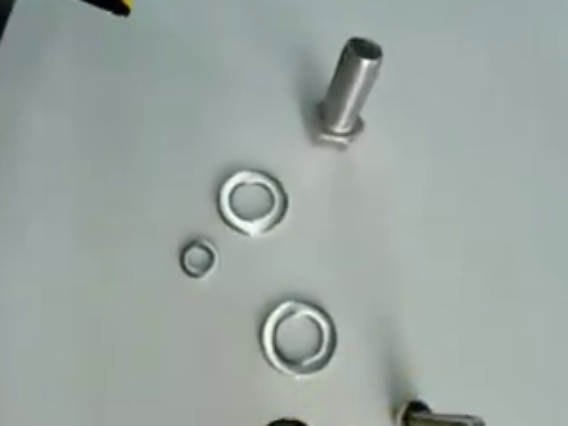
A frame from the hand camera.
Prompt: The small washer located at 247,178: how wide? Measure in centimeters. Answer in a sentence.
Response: Measured across, the small washer located at 247,178 comes to 3.4 cm.

